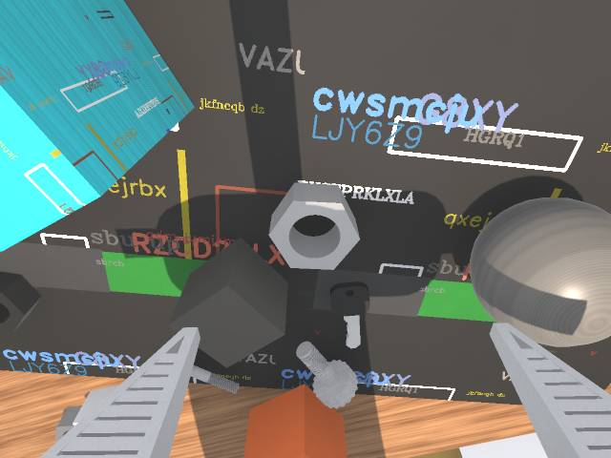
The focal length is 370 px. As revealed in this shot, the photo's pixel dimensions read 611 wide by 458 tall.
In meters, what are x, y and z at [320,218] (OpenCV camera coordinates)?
(0.007, -0.005, 0.165)

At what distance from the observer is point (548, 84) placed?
0.136m

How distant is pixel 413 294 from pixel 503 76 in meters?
0.105

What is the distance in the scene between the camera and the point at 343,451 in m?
0.220

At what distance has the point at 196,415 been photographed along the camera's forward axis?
0.808 ft

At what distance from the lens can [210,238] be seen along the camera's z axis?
0.559 ft

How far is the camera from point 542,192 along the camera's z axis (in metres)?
0.159

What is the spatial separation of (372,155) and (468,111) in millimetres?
39

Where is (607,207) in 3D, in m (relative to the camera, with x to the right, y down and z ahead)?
(0.132, -0.009, 0.163)

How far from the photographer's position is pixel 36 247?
17.3 centimetres

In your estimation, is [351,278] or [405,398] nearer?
[351,278]

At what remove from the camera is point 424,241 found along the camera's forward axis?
0.172 m

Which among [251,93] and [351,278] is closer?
[251,93]

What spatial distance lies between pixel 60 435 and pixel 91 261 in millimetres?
138

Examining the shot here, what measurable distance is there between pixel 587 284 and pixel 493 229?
1.38 inches

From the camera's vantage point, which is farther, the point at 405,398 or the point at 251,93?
the point at 405,398

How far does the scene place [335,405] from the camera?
0.198m
